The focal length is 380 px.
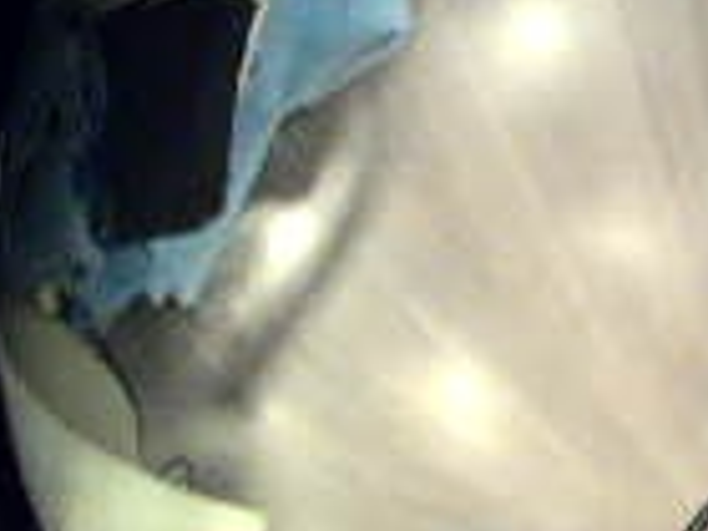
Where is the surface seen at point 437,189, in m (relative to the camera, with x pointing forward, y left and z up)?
(0.244, -0.048, 0.046)

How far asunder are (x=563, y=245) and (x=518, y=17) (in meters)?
0.167

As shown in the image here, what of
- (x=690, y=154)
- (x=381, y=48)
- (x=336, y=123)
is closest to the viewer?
(x=381, y=48)

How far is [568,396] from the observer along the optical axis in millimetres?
306

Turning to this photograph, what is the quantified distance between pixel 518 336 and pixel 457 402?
0.068 m

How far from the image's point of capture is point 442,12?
214mm

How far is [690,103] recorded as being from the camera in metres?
0.234

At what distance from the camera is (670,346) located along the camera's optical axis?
31.2 cm

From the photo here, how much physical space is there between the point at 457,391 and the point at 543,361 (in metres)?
0.076

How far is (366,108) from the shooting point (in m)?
0.228

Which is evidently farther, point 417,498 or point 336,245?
point 417,498

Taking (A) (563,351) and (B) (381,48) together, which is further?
(A) (563,351)

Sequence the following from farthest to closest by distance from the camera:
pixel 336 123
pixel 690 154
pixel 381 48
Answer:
1. pixel 690 154
2. pixel 336 123
3. pixel 381 48

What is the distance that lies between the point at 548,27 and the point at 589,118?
0.073m

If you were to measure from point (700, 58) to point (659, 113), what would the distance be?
0.267ft

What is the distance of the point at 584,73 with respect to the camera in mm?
226

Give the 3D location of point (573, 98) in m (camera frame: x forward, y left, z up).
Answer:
(0.231, -0.136, 0.122)

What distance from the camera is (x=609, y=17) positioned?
0.213m

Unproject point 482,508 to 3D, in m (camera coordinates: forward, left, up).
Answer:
(0.326, -0.086, -0.222)

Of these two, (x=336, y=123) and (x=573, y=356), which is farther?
(x=573, y=356)

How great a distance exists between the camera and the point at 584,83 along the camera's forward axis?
0.747 feet

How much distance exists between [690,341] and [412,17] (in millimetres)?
428

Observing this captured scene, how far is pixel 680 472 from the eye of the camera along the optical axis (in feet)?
1.289
